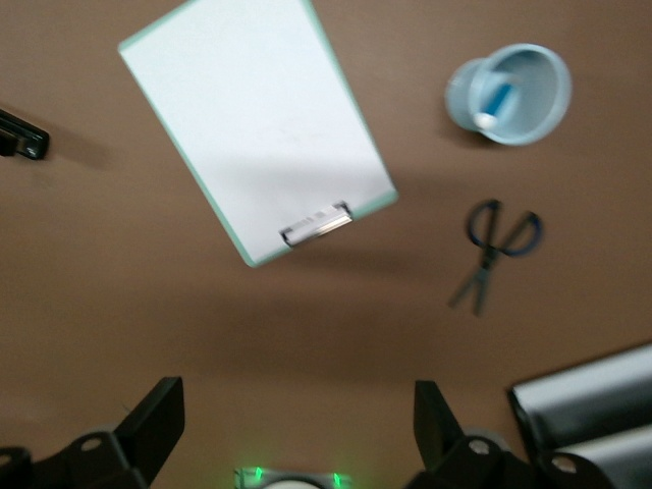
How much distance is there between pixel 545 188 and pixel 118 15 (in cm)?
55.2

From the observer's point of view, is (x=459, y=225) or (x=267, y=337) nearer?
(x=459, y=225)

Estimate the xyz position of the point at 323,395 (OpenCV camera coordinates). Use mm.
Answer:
(-8, 230, 606)

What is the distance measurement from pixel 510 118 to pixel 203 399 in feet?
1.918

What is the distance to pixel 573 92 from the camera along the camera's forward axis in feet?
1.506

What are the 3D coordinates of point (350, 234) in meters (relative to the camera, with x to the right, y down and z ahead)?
(0.030, -0.015, 0.523)

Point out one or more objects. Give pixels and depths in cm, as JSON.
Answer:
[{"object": "blue marker", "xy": [496, 102], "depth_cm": 45.0}]

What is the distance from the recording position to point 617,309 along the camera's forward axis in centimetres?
54.6

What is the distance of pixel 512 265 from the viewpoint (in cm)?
53.0

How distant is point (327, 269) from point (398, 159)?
0.173 metres

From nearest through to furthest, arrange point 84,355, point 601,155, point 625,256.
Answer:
point 601,155 < point 625,256 < point 84,355

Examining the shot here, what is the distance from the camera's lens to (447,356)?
57.8 cm

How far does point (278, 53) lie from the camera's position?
45.4cm

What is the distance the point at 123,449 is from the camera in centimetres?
11.1

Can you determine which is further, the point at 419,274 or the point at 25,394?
the point at 25,394

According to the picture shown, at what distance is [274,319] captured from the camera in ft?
1.858

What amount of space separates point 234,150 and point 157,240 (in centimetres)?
16.7

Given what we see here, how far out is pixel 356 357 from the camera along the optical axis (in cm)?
58.3
